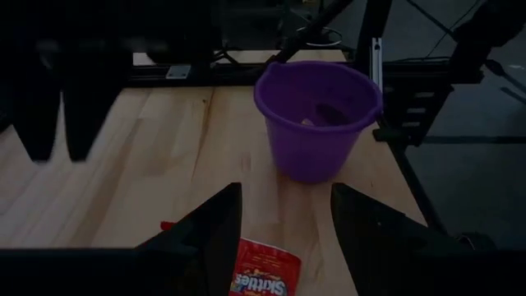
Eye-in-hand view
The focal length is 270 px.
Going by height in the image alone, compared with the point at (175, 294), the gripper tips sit higher.
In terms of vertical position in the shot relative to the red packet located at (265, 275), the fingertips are further up.
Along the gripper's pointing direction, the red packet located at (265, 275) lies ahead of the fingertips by 0.137 metres.
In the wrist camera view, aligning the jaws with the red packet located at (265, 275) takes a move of 0.010 metres left and 0.180 metres down.
